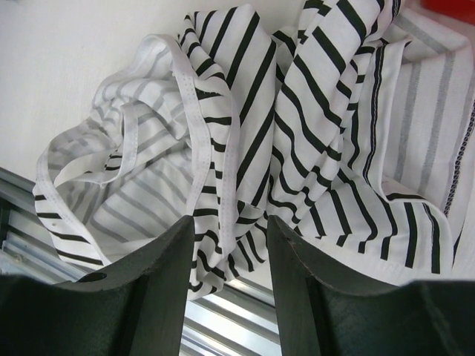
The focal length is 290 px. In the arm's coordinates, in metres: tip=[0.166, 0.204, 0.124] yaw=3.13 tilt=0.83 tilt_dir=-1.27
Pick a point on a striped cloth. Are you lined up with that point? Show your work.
Striped cloth: pixel (329, 124)
Going straight down, the gripper lands at: (256, 202)
Gap right in the image ~ 0.045 m
Gap up in the image ~ 0.052 m
Image right, in the arm's axes = (cos(yaw), sin(yaw)) = (cos(3.13), sin(3.13)) = (-1.000, 0.012)
Image up, in the arm's axes = (-sin(yaw), cos(yaw)) = (-0.012, -1.000)
Move = gap right * image right + gap up * image up = 0.045 * (-1.000, 0.012) + 0.052 * (-0.012, -1.000) = (-0.046, -0.051) m
Target = tip + move = (0.166, 0.204) + (-0.046, -0.051) = (0.120, 0.153) m
Distance to move = sqrt((-0.046)**2 + (-0.051)**2) = 0.069 m
Lined up (within 0.02 m)? 0.069 >= 0.02, so no
